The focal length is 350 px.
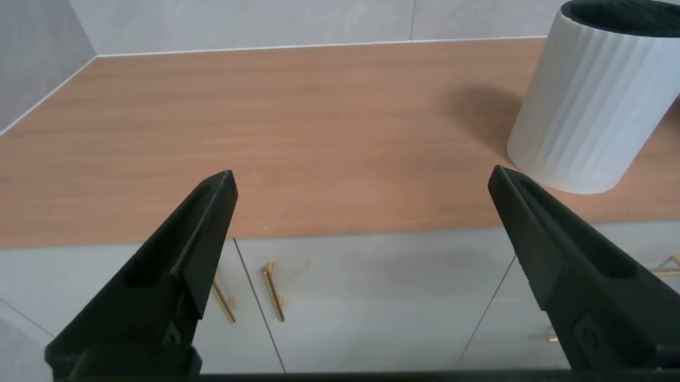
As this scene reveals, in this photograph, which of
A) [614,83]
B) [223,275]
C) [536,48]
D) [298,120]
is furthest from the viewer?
[536,48]

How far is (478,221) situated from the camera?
41.1 centimetres

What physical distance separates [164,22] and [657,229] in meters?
0.976

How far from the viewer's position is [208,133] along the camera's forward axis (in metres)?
0.562

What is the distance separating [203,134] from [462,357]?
767 millimetres

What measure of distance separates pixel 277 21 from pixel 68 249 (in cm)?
62.7

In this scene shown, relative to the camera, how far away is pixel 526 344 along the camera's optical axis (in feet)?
2.577

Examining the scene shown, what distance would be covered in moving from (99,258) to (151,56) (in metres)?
0.578

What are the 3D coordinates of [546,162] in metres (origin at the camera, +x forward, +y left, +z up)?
(0.419, -0.258, 0.040)

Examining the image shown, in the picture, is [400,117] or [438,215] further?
[400,117]

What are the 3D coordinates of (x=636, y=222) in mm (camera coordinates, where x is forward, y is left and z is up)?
(415, -369, -33)

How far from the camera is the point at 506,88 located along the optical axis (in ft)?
2.129

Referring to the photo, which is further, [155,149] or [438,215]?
[155,149]

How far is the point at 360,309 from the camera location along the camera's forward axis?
57.6cm

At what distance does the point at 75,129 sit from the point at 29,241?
0.828ft

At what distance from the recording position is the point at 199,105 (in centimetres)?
63.0

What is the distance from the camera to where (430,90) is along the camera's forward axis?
650mm

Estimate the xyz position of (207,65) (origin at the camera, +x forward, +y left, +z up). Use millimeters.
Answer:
(759, 286, 289)

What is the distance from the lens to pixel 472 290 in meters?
0.550

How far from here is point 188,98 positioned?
0.651 m

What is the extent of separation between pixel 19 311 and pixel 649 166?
3.150ft

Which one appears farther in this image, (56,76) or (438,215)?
(56,76)

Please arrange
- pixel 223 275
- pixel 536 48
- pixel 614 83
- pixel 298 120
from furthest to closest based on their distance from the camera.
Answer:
pixel 536 48 > pixel 298 120 > pixel 223 275 > pixel 614 83
